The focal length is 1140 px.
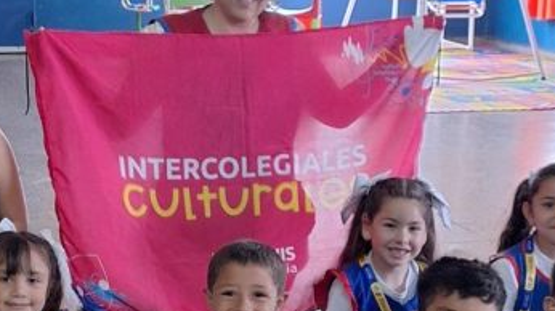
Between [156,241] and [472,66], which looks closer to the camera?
[156,241]

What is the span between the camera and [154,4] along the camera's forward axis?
11.5 metres

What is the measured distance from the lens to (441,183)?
19.2 ft

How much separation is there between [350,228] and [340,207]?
38 centimetres

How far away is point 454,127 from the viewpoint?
7489 millimetres

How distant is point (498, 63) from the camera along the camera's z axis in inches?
423

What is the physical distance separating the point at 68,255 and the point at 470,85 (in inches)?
256

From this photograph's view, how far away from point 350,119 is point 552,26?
27.0 ft

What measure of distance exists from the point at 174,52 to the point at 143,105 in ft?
0.58

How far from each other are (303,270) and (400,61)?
698 millimetres

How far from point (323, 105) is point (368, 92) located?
0.51 ft

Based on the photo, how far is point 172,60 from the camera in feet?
10.8

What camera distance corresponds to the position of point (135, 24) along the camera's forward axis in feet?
38.2

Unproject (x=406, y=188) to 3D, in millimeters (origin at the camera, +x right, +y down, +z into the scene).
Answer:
(323, 83, 2890)

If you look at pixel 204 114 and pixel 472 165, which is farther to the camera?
pixel 472 165

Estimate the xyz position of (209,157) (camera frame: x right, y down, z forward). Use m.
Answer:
(-0.20, 0.01, 3.31)

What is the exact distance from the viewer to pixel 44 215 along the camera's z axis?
4977mm

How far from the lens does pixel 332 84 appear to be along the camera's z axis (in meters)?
3.42

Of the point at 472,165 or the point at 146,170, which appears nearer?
the point at 146,170

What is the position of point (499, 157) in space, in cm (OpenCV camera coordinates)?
(125, 2, 654)

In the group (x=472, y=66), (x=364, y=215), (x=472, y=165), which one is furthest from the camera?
(x=472, y=66)

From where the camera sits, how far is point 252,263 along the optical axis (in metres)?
2.45

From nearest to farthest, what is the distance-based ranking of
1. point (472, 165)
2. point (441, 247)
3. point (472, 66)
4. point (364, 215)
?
point (364, 215) → point (441, 247) → point (472, 165) → point (472, 66)
